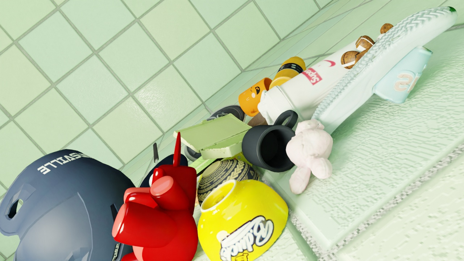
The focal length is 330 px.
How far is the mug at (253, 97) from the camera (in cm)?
94.0
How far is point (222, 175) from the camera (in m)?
0.63
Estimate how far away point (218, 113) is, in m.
0.85
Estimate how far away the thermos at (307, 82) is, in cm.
60.8
